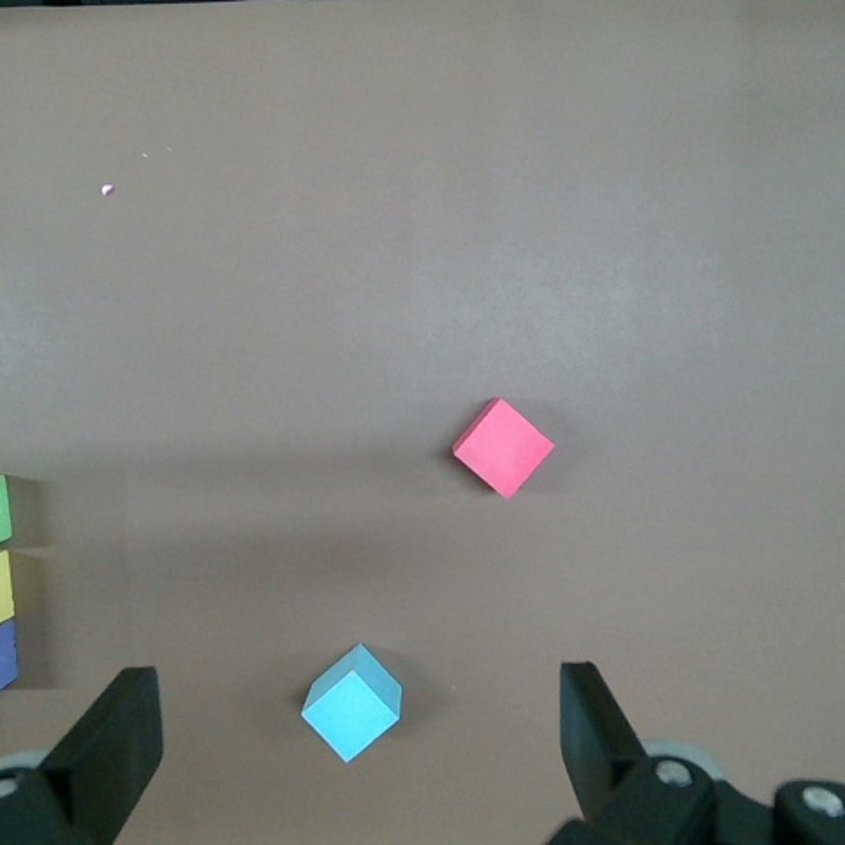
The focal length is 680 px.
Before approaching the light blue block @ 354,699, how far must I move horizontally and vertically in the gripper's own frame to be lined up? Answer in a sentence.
The gripper should go 3.0 centimetres to the left and 21.8 centimetres down.
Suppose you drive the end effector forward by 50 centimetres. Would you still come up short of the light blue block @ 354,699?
No.
